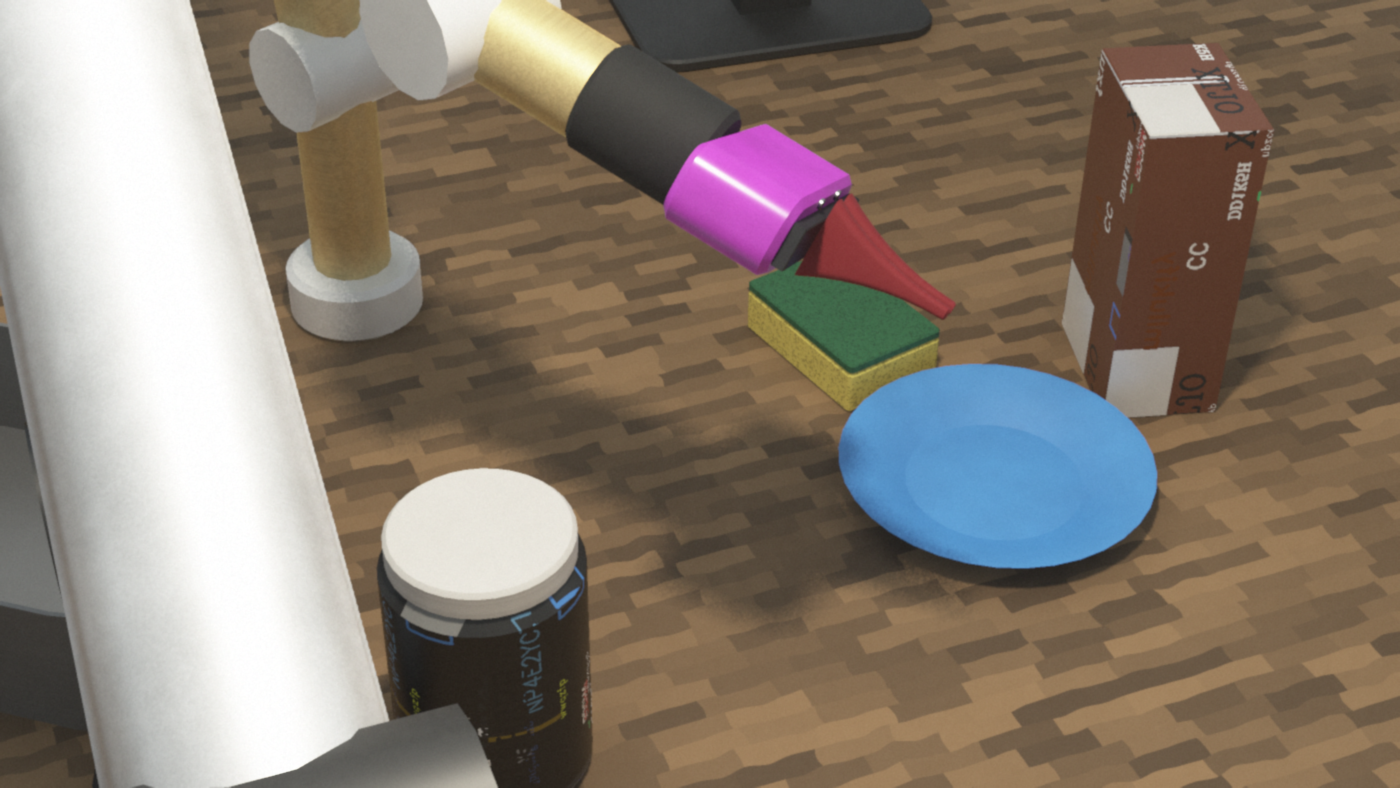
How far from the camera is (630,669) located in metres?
1.005

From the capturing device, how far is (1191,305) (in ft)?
3.667

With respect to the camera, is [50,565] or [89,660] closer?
[89,660]

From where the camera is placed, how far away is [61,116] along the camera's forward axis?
18.70 inches

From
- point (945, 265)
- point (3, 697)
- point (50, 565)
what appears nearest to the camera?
point (3, 697)

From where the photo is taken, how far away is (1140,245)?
3.573 feet

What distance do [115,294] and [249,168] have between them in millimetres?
935

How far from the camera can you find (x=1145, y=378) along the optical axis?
1.146 metres

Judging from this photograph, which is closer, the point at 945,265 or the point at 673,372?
the point at 673,372

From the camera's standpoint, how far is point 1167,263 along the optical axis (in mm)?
1098

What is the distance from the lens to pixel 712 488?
1.112 metres

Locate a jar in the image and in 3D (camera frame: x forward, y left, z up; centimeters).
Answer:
(492, 619), at (85.4, 8.6, -9.3)

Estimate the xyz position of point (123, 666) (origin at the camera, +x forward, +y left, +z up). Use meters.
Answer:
(0.411, 0.114, -0.054)

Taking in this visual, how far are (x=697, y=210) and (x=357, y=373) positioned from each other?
0.415 m

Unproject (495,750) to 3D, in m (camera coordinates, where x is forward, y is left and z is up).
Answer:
(0.896, 0.088, -0.154)

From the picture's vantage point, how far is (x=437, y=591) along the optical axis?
84.7cm

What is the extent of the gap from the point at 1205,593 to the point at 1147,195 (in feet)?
0.677

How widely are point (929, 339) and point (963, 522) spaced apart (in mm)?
129

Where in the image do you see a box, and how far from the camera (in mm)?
(1164, 226), 1083 mm
